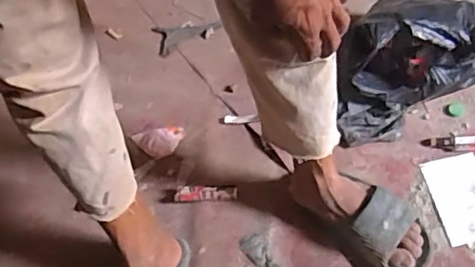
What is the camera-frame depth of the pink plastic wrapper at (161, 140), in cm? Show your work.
Edges: (132, 142), (184, 130)
Actual size across the view ≈ 10.6 cm
Size in the image = √((184 − 132)² + (142 − 130)²) = 53 px
Focal length ≈ 570 px
Depth = focal length × actual size / size in the image = 570 × 10.6 / 53 = 114.0 cm
